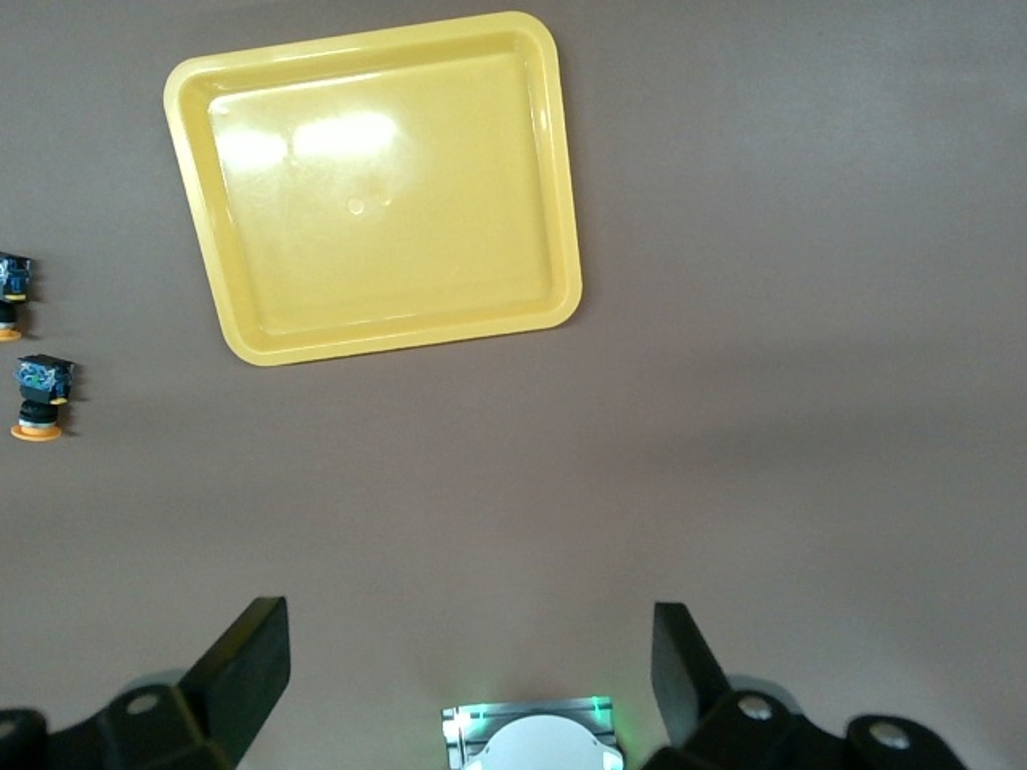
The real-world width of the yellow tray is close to 33.6 cm.
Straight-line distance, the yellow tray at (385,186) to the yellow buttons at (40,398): 38.2 cm.
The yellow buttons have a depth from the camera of 57.9 cm.
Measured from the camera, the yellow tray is 56.3 cm away.
